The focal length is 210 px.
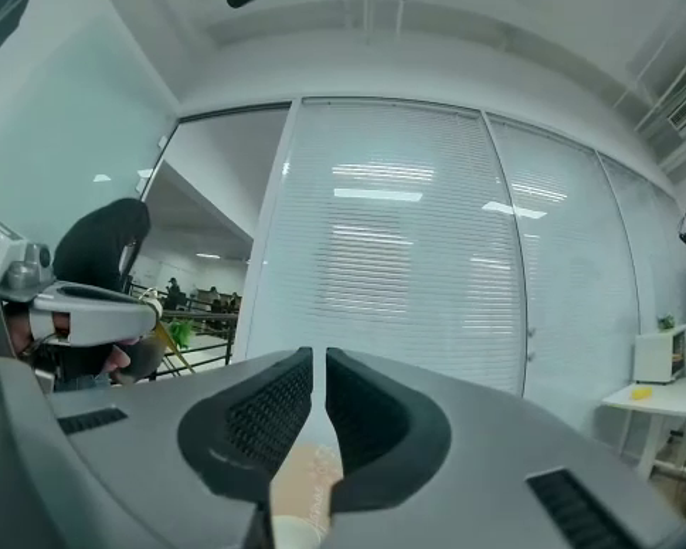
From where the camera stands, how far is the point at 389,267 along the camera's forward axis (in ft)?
2.58

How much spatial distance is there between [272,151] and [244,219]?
0.91 meters

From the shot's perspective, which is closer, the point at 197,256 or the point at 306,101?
the point at 306,101

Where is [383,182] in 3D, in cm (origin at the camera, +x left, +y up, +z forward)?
(-17.8, 38.6, 85.4)

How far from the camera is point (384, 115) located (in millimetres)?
933

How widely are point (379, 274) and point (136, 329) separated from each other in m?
0.72

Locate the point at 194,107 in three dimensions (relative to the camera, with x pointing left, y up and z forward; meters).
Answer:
(0.981, 1.107, 0.964)

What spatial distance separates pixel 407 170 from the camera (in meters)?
0.86

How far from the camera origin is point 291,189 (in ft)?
2.81

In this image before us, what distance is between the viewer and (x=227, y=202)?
74.96 inches

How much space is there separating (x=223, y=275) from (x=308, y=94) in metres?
4.44

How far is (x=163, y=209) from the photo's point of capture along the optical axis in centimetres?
326.4

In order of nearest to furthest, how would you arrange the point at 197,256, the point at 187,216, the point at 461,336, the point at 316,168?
the point at 461,336 → the point at 316,168 → the point at 187,216 → the point at 197,256

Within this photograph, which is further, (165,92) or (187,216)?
(187,216)

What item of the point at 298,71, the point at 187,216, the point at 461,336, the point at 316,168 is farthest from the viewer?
the point at 187,216

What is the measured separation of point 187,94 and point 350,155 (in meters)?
1.43

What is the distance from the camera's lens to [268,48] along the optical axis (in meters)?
1.08

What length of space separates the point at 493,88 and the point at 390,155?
1.02 metres

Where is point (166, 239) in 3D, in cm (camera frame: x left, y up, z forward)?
(409.3, 71.7, 396.6)

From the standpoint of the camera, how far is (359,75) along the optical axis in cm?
96.2

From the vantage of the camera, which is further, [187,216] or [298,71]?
[187,216]

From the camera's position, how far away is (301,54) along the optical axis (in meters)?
1.04

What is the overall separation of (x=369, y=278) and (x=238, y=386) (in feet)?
2.38
